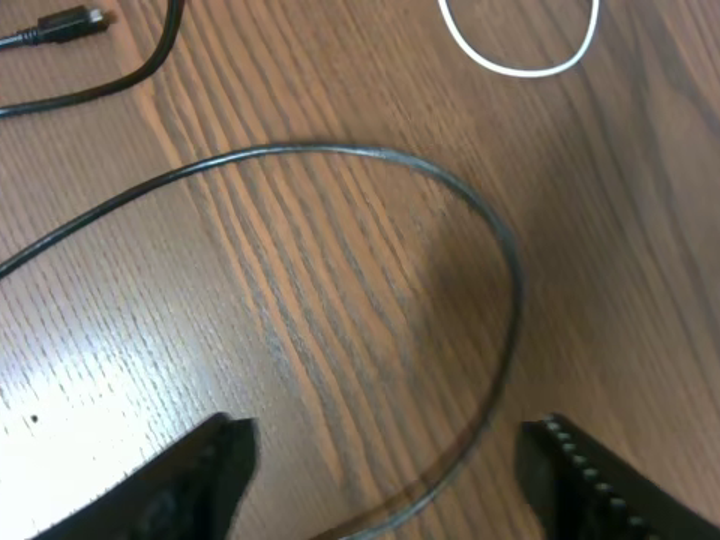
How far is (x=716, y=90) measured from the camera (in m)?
0.267

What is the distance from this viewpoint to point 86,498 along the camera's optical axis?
0.219m

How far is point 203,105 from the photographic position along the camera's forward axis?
0.235 metres

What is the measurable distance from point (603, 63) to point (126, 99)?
0.811ft

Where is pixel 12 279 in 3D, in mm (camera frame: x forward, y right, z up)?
(222, -152, -4)

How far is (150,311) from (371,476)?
129mm

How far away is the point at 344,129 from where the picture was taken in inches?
9.55

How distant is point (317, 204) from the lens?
0.783 feet

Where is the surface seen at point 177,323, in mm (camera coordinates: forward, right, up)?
(228, -83, -24)

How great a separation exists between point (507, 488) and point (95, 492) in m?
0.192

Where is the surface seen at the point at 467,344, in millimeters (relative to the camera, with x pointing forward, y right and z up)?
(242, 54, -37)

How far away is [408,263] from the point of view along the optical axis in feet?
0.793

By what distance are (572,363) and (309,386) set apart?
13.5 cm

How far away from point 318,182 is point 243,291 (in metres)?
0.063

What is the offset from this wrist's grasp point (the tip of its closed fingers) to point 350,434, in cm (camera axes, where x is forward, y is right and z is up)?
(13.8, -0.9, -4.5)

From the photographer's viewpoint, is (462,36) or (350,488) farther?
(462,36)

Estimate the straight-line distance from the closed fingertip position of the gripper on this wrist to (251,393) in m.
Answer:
0.147

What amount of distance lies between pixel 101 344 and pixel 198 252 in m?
0.058

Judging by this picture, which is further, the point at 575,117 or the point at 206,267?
the point at 575,117

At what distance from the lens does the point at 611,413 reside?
24.8 centimetres

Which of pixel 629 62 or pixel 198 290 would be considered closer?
pixel 198 290

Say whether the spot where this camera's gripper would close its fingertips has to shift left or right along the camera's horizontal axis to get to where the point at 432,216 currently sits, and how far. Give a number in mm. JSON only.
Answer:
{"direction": "right", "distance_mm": 32}

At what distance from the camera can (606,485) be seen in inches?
2.64

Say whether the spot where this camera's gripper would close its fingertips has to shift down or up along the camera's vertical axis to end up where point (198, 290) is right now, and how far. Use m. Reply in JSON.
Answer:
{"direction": "up", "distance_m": 0.025}

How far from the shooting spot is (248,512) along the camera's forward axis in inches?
8.91
